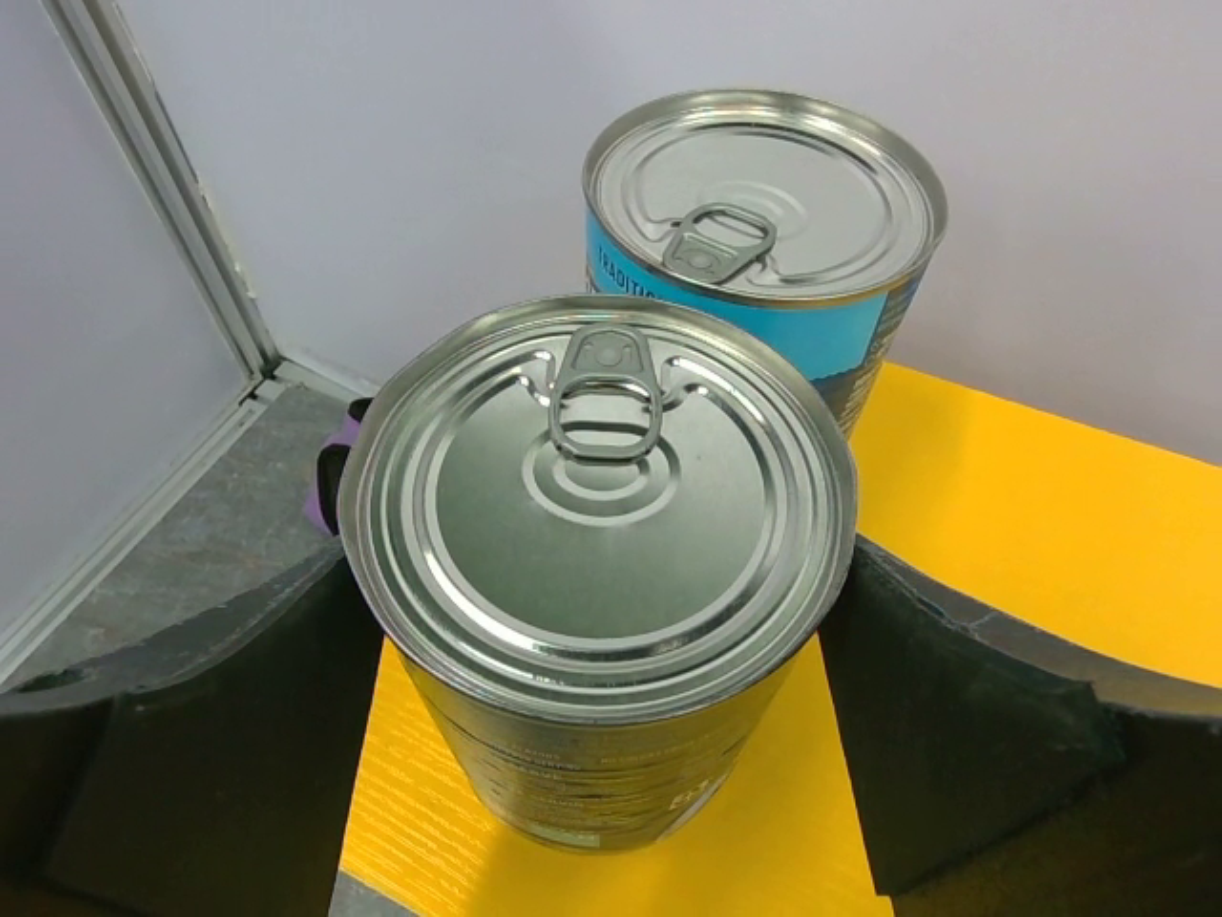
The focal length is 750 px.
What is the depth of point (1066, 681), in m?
0.074
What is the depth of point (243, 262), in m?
0.690
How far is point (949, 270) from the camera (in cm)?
37.5
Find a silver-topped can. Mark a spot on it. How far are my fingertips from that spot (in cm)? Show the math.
Where the fingertips would meet: at (601, 545), depth ≈ 14.9 cm
Silver-topped can: at (778, 214), depth ≈ 17.5 cm
Ahead = object depth − fingertip depth = 17.5 − 14.9 = 2.6 cm
Right of the fingertips ≈ 4.1 cm
Down from the fingertips ≈ -7.5 cm
Total distance = √(ahead² + right² + down²) = √(2.6² + 4.1² + (-7.5)²) = 8.9 cm
